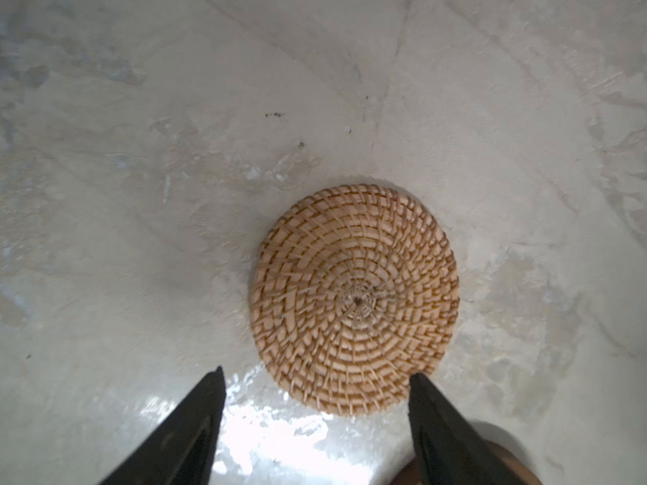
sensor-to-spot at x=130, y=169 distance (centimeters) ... 11.5
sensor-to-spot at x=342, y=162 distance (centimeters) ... 13.3
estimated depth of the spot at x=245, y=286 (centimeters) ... 12.8
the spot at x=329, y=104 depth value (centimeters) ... 13.0
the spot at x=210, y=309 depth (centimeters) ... 12.5
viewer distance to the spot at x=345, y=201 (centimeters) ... 13.0
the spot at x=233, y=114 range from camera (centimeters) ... 12.2
